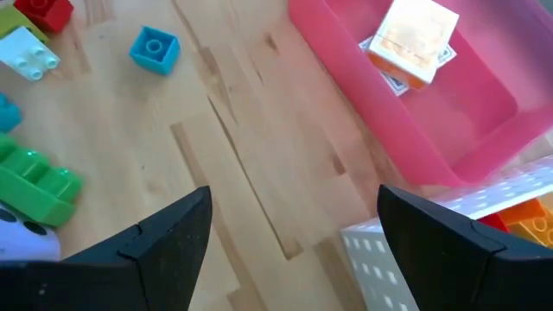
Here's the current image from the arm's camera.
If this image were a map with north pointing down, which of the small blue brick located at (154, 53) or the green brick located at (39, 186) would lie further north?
The green brick.

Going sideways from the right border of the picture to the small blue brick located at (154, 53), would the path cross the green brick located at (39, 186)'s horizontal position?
No.

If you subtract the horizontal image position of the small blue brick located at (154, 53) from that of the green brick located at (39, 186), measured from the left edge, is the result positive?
No.

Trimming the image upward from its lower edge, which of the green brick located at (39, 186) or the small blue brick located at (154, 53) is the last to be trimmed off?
The small blue brick.

